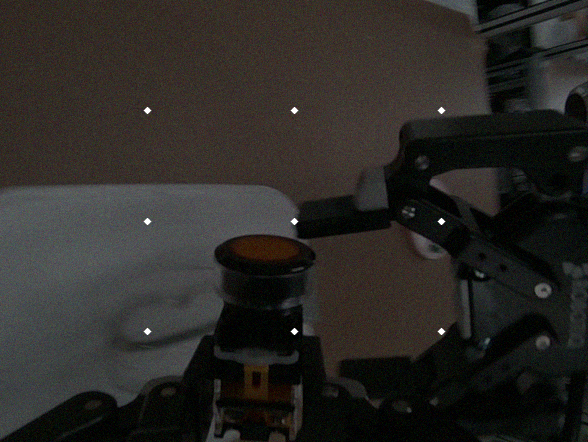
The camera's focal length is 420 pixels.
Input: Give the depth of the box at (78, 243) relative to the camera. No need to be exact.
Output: about 29 cm
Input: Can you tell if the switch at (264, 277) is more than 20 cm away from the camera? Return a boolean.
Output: false
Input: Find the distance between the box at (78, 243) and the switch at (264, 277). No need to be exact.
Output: about 22 cm
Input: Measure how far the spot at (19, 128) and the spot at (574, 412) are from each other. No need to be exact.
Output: about 48 cm
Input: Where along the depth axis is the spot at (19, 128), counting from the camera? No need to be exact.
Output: about 40 cm
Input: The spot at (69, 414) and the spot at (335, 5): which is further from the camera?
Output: the spot at (335, 5)
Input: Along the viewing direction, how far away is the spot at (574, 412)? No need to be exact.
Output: about 17 cm
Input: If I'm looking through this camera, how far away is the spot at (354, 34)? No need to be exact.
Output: about 79 cm
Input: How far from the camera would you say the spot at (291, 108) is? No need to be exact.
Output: about 67 cm
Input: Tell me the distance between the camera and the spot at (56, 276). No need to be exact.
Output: about 28 cm
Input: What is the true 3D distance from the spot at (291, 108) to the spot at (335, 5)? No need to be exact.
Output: about 24 cm
